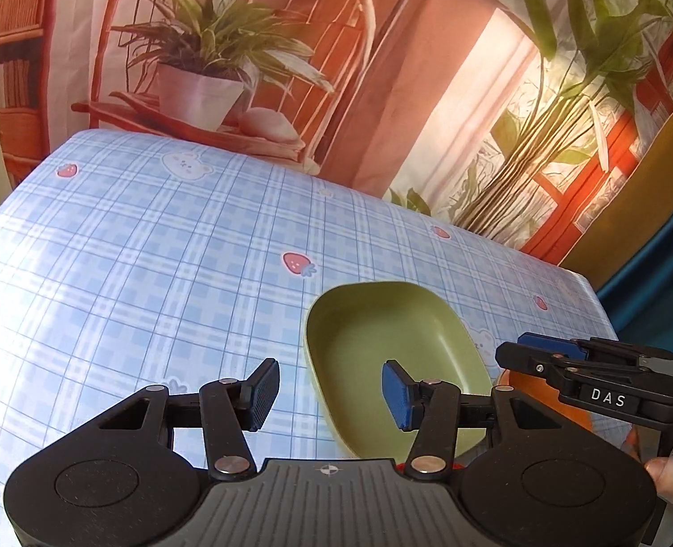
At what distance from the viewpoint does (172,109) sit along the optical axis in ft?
1.356

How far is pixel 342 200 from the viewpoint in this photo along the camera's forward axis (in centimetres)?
38.8

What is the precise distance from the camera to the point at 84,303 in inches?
7.32

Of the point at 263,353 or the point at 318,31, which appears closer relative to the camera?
the point at 263,353

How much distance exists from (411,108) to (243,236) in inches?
12.03

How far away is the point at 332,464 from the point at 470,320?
30.5 centimetres

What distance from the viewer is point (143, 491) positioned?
0.145ft

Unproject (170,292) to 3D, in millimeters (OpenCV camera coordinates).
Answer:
(-120, 13, 222)

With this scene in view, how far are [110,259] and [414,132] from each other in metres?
0.419

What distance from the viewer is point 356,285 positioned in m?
0.251

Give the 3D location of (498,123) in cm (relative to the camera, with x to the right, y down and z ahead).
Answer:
(24.0, -22.4, 41.8)

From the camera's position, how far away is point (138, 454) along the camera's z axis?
0.054 metres

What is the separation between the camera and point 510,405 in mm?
79

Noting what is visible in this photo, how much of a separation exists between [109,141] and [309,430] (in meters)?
0.378

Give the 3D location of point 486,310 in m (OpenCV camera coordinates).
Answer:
(0.169, 0.041, 0.350)

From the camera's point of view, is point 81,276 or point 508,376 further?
point 508,376

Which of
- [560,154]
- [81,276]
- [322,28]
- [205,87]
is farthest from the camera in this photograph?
[560,154]

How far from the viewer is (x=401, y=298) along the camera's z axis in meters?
0.273

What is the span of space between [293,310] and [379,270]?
10.7 centimetres

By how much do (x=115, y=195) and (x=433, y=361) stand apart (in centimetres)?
32.4

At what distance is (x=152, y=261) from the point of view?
0.763 ft

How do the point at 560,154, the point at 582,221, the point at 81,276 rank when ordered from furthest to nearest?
the point at 582,221 > the point at 560,154 > the point at 81,276

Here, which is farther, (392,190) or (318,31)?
(392,190)
